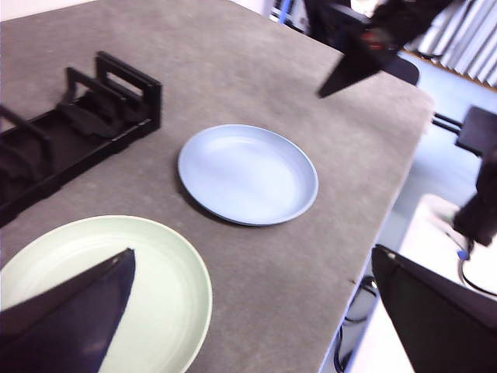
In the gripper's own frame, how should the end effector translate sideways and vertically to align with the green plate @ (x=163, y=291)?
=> left 3.7 inches / down 6.3 inches
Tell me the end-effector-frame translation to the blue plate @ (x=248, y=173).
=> left 0.3 inches / down 3.6 inches / forward 15.0 inches
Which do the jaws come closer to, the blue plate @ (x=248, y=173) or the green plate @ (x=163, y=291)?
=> the green plate
